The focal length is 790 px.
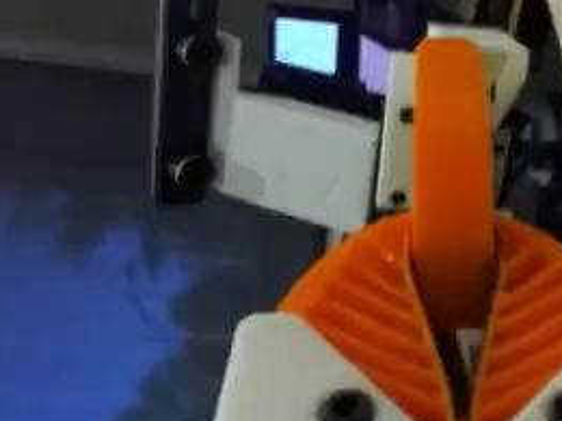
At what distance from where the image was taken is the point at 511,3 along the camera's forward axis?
1420mm

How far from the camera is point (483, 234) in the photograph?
17.4 cm

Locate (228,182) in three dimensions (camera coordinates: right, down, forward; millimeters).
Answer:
(-26, -15, 427)

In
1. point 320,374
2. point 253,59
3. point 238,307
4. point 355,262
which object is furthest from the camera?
point 253,59

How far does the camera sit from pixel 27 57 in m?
3.83

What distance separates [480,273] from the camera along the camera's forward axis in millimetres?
174

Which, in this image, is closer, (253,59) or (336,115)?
(336,115)

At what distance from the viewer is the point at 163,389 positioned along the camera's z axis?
259.2 centimetres

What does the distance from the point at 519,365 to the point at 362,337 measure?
33 mm

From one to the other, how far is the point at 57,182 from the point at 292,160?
2987 millimetres

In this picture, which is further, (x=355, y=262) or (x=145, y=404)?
(x=145, y=404)

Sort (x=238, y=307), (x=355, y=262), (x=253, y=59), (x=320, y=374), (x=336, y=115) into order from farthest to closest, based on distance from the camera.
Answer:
(x=253, y=59) → (x=238, y=307) → (x=336, y=115) → (x=355, y=262) → (x=320, y=374)

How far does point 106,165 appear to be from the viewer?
10.996ft

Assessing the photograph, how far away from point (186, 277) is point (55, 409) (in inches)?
24.32

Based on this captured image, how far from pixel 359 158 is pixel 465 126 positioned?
203 millimetres

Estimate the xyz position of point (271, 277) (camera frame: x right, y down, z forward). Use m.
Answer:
(-0.027, 0.241, 2.919)

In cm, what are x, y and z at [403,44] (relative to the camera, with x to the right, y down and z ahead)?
(18.6, -25.6, 119.4)

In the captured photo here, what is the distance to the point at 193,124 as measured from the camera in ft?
1.39

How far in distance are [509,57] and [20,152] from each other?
328.0 centimetres

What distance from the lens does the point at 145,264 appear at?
116.70 inches

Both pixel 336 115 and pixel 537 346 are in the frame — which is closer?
pixel 537 346

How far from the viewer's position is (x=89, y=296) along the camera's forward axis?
285.2cm

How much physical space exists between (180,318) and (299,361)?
8.772 ft
